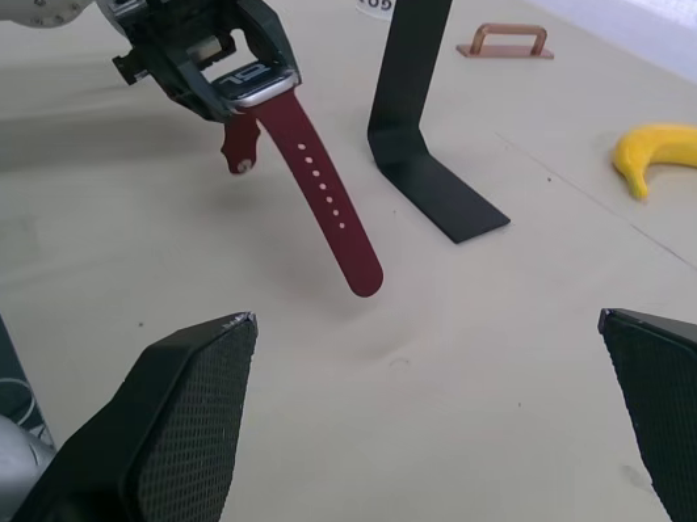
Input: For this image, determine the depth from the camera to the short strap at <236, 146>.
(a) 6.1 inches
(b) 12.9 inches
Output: b
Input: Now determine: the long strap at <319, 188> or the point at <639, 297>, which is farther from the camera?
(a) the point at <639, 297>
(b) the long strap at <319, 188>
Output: a
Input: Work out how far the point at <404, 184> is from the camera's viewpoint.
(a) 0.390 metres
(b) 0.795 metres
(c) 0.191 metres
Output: a
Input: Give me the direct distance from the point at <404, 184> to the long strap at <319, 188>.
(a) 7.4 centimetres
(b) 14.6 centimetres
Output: b
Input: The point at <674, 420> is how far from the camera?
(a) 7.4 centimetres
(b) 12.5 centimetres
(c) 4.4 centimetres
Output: a
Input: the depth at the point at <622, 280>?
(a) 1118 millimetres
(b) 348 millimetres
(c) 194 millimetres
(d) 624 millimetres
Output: b
